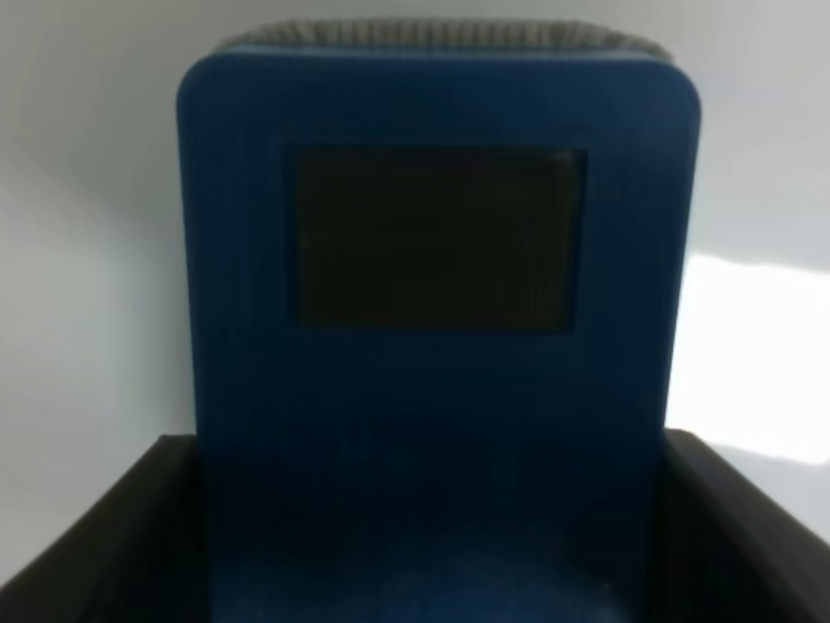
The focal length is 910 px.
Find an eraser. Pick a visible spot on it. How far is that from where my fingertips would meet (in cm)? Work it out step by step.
Where the fingertips would meet: pixel (425, 532), depth ≈ 12.0 cm
Eraser: pixel (439, 383), depth ≈ 10.4 cm
Forward = object depth − fingertip depth = 10.4 − 12.0 = -1.6 cm
Right of the fingertips ≈ 0.1 cm
Down from the fingertips ≈ -2.1 cm
Total distance = √(forward² + right² + down²) = √((-1.6)² + 0.1² + (-2.1)²) = 2.6 cm
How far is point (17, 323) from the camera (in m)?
0.171
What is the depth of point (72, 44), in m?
0.155
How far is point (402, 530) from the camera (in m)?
0.108
